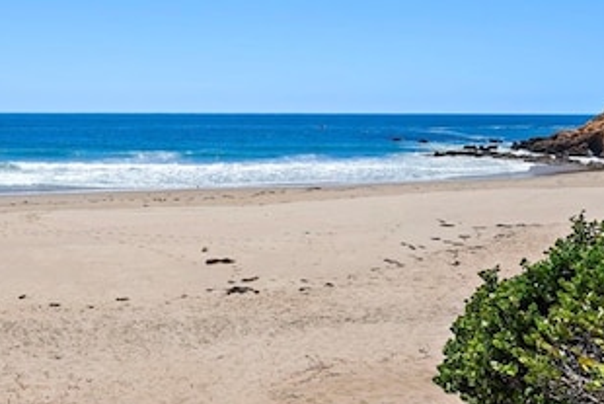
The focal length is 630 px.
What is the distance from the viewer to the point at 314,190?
2907cm

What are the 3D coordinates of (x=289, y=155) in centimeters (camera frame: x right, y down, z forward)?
(-125, -405, 5483)

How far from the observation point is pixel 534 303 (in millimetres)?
4454

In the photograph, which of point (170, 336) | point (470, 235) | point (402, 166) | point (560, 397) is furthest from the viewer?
point (402, 166)

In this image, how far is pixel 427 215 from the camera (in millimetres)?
21004

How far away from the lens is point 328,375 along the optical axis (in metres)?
8.42

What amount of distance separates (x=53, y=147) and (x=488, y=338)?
58442 mm

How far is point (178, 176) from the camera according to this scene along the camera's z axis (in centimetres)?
3588

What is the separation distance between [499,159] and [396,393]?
148 ft

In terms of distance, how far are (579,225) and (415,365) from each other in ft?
13.7

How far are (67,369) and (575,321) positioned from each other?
647 cm

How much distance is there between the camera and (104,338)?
9267 millimetres

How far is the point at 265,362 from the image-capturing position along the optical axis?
8783 mm

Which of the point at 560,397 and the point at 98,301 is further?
the point at 98,301

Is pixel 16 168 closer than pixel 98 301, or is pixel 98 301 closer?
pixel 98 301

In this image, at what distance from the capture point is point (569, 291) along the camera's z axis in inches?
160

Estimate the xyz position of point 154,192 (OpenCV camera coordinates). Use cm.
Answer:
(-653, -40, 2753)

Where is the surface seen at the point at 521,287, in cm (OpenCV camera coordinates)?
(140, 54, 466)

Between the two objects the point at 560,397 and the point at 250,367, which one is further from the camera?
the point at 250,367

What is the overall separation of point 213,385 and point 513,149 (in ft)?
183

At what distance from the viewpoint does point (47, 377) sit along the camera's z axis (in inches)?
306

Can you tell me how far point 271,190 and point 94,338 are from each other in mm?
20220

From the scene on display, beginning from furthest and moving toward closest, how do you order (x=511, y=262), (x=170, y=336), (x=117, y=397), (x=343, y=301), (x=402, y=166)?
1. (x=402, y=166)
2. (x=511, y=262)
3. (x=343, y=301)
4. (x=170, y=336)
5. (x=117, y=397)
